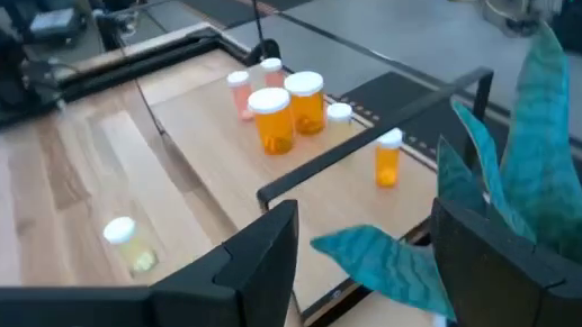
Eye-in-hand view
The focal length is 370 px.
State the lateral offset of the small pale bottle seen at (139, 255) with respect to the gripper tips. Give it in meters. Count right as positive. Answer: -0.208
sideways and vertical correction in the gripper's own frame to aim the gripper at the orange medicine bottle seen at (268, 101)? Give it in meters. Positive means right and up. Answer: [-0.079, -0.031]
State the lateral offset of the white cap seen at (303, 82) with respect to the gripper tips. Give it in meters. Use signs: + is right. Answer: -0.045
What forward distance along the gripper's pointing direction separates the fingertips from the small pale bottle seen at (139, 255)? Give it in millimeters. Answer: 212
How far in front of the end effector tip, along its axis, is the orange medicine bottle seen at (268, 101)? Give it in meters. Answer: 0.288
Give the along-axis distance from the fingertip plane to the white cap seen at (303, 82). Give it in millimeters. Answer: 325
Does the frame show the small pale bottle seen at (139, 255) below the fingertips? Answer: yes
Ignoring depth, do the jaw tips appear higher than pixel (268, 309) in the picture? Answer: yes
